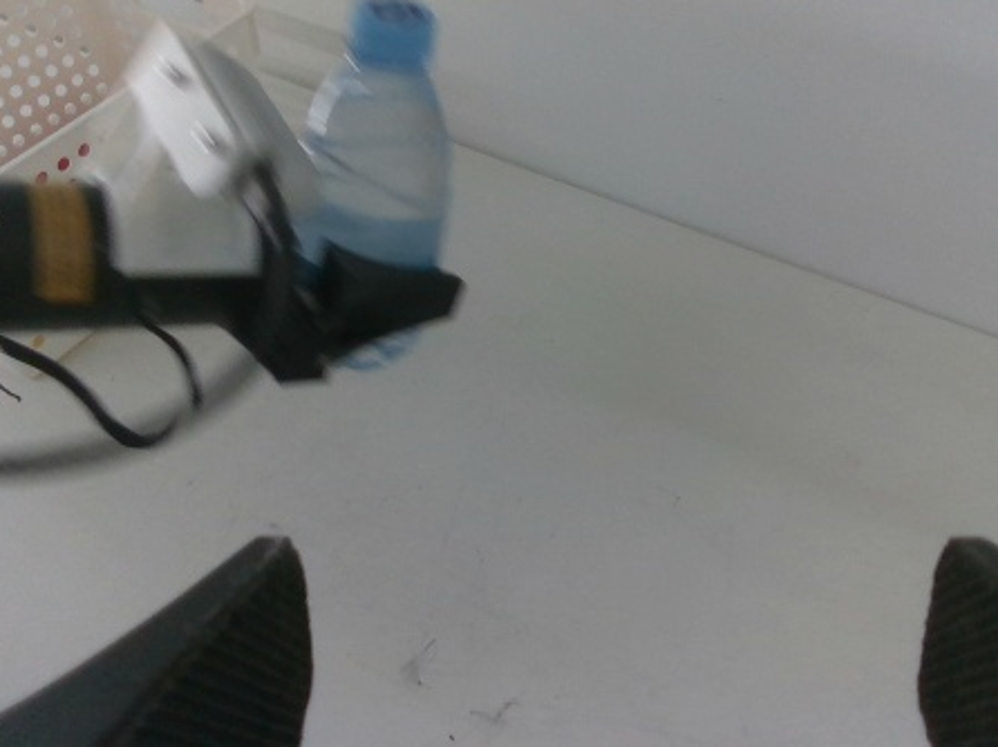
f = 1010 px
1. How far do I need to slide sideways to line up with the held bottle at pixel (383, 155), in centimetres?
left by 7.5 cm
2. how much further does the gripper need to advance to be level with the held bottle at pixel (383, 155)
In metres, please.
around 0.283 m
